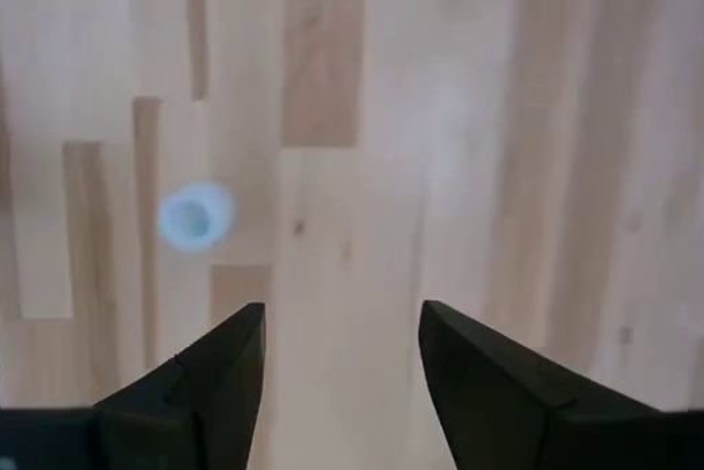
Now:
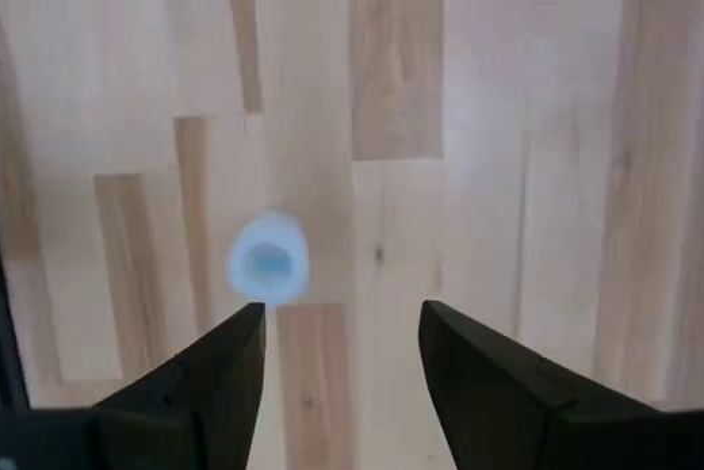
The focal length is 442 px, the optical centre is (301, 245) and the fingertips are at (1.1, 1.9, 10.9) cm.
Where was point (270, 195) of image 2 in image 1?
[209, 168]
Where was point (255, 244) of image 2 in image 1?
[182, 202]
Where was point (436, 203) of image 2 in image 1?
[350, 187]
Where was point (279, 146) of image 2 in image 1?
[220, 129]
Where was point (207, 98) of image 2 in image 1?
[162, 84]
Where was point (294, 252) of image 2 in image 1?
[215, 212]
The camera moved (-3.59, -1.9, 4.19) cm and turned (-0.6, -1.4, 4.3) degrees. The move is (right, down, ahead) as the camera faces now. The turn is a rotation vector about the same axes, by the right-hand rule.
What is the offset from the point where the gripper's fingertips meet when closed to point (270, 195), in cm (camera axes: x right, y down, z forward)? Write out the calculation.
In image 1: (209, 168)
Lens distortion: small
With the camera's turn undone = (209, 168) rotated by (0.6, 1.4, -4.3) degrees = (214, 170)
Disparity in x = 214 - 270 = -56 px
Pixels from centre = 214 - 301 = -87 px
Depth = (focal length · move right - pixels from centre · move ahead) / disparity = (442 · (-3.59) - (-87) · 4.19) / (-56) = (-1586.78 - (-364.53)) / (-56) = -1222.25 / (-56) = 21.8 cm
Right of the camera = (x - centre x) · depth / focal length = (270 - 301) · 21.8 / 442 = -1.5 cm
Down from the camera = (y - centre y) · depth / focal length = (195 - 245) · 21.8 / 442 = -2.5 cm
From the fingertips = (right, down, depth) - fingertips = (-1.5, -2.5, 21.8) - (1.1, 1.9, 10.9) = (-2.6, -4.4, 10.9) cm
Is that point where the fingertips would close? no
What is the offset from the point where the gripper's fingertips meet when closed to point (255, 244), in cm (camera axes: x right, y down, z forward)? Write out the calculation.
In image 1: (182, 202)
Lens distortion: small
With the camera's turn undone = (182, 202) rotated by (0.6, 1.4, -4.3) degrees = (190, 206)
Disparity in x = 190 - 255 = -65 px
Pixels from centre = 190 - 301 = -111 px
Depth = (focal length · move right - pixels from centre · move ahead) / disparity = (442 · (-3.59) - (-111) · 4.19) / (-65) = (-1586.78 - (-465.09)) / (-65) = -1121.69 / (-65) = 17.3 cm
Right of the camera = (x - centre x) · depth / focal length = (255 - 301) · 17.3 / 442 = -1.8 cm
Down from the camera = (y - centre y) · depth / focal length = (244 - 245) · 17.3 / 442 = 0.0 cm
From the fingertips = (right, down, depth) - fingertips = (-1.8, 0.0, 17.3) - (1.1, 1.9, 10.9) = (-2.9, -1.9, 6.4) cm
Is that point where the fingertips would close? no
